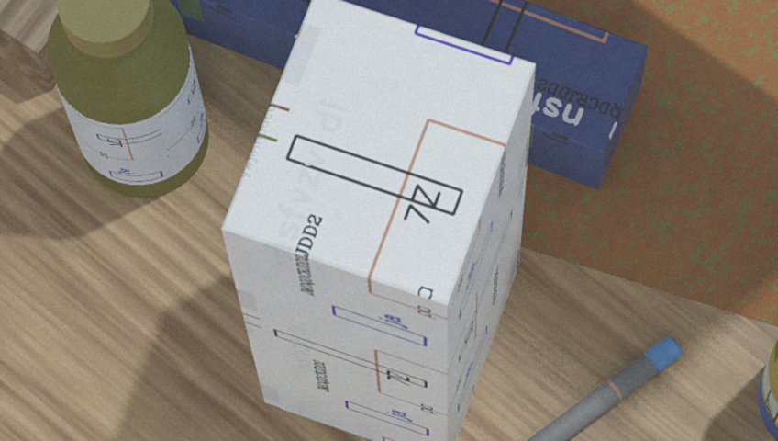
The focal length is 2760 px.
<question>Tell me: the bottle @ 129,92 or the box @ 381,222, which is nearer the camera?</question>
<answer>the box</answer>
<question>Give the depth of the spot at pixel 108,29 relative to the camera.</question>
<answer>34.8 inches</answer>
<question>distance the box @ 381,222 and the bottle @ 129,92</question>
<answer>6.1 inches</answer>
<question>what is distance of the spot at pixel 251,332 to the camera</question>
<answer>34.9 inches</answer>
